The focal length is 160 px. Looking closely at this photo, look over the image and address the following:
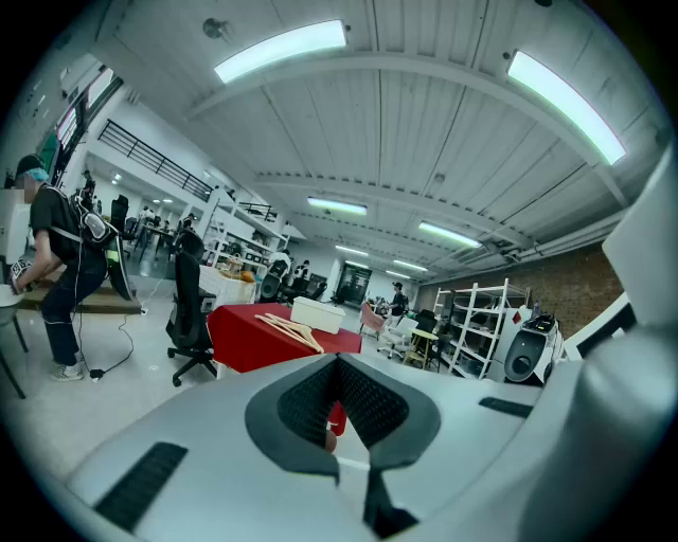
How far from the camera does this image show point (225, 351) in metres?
0.758

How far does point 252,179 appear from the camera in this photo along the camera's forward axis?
3.112 m

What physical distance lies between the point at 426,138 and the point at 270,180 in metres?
2.974

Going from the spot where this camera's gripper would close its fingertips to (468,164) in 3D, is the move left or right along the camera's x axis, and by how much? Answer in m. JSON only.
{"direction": "right", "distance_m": 1.588}

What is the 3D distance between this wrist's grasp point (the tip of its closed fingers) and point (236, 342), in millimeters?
909

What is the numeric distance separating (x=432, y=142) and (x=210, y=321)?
262.5 centimetres

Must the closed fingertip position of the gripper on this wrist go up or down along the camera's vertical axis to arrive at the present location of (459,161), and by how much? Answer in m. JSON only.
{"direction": "up", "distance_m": 1.409}

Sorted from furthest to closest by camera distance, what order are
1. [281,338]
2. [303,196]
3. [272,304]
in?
[303,196] > [272,304] > [281,338]

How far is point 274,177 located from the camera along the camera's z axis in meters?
3.003

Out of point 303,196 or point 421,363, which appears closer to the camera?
point 421,363

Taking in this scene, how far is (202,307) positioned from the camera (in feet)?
7.449

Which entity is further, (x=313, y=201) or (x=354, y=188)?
(x=313, y=201)

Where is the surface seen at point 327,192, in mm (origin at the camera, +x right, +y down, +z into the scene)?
(-211, -1719, 3219)

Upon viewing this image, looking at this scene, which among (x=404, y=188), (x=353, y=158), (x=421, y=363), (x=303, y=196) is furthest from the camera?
(x=303, y=196)

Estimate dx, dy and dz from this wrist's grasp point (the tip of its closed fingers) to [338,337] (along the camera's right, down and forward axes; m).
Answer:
(-0.004, 0.369, 0.896)

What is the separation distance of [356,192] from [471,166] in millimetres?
1785

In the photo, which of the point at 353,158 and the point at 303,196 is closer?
the point at 353,158

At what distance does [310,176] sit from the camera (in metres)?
2.824

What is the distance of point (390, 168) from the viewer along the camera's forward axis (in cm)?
206.5

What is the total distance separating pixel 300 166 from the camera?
2.595 m

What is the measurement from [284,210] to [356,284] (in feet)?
11.883

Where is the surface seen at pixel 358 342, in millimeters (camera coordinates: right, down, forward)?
(138, 467, 1017)

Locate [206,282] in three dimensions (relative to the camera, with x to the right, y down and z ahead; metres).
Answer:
(-1.737, 0.127, 1.778)

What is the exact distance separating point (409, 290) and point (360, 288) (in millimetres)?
1851

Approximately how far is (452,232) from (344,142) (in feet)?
7.399

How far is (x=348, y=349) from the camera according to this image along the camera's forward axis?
82.8 centimetres

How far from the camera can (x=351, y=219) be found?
4.311m
